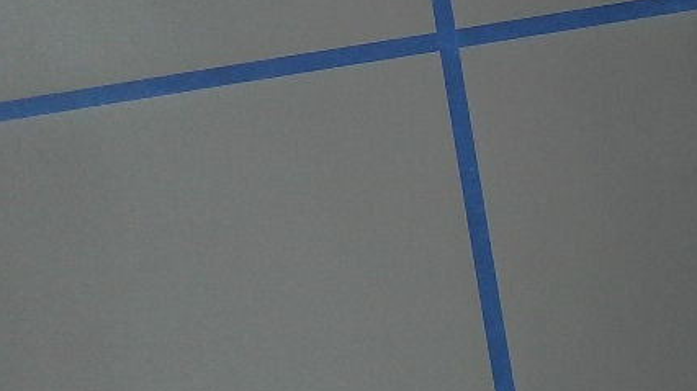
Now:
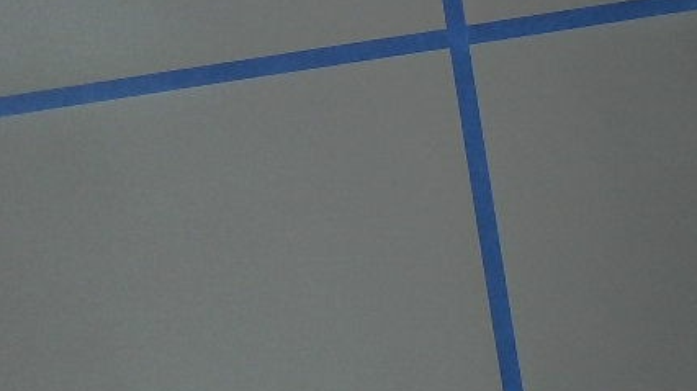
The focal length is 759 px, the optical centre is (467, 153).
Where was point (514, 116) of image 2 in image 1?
[504, 118]
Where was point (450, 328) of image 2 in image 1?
[443, 326]
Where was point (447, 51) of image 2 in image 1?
[437, 54]
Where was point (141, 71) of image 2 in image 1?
[137, 76]
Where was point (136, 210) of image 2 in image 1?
[133, 212]
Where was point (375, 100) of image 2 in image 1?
[367, 103]
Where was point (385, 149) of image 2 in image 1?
[377, 151]
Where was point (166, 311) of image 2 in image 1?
[162, 312]
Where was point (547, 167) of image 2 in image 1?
[536, 167]
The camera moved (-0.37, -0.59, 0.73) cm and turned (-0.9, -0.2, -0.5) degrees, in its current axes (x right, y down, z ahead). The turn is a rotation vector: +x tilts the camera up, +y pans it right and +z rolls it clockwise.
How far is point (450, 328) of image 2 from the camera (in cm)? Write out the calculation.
In image 1: (443, 326)
Lens distortion: small
Without the rotation = (443, 326) rotated by (0.9, 0.2, 0.5) degrees = (444, 313)
Parallax in y = 313 - 328 = -15 px
Pixels from centre = 313 - 153 = 160 px
Depth = (focal length · move down - pixels from centre · move ahead) / parallax = (759 · (-0.59) - 160 · 0.73) / (-15) = (-447.81 - 116.8) / (-15) = -564.61 / (-15) = 37.6 cm
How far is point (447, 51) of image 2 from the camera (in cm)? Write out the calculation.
In image 1: (437, 54)
Lens distortion: small
Without the rotation = (437, 54) rotated by (0.9, 0.2, 0.5) degrees = (441, 42)
Parallax in y = 42 - 51 = -9 px, too small to triangulate
Estimated depth ≈ 39.0 cm
